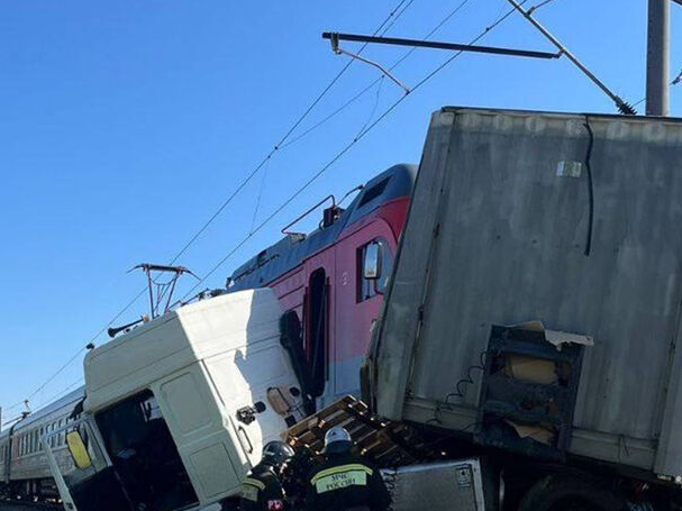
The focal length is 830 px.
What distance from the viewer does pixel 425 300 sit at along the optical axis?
20.9 feet

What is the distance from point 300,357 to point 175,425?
1676 millimetres

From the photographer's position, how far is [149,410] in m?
8.89

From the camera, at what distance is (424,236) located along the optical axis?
6440 mm

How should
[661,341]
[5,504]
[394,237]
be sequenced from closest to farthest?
1. [661,341]
2. [394,237]
3. [5,504]

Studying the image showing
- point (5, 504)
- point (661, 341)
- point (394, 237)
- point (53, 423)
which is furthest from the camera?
point (5, 504)

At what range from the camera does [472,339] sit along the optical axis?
20.5 ft

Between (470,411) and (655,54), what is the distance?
15.5ft

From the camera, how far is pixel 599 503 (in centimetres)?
619

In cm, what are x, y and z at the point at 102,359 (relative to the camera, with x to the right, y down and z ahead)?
(-253, 111, 851)

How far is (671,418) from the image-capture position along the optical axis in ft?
19.0

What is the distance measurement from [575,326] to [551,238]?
2.16 ft

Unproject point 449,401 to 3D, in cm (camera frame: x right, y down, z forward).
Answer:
(80, 110, 626)

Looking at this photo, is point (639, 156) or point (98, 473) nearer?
point (639, 156)

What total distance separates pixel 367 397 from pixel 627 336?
76.0 inches

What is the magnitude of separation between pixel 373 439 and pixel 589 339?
2.02 metres

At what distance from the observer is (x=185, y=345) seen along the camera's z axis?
8.02 m

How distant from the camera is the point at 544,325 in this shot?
614 cm

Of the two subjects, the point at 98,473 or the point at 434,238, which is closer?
the point at 434,238

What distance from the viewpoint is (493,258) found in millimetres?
6319

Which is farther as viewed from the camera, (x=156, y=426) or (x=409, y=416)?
(x=156, y=426)

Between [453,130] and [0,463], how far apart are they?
94.2 ft

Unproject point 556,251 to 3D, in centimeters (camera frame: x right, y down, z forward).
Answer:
(153, -2, 624)
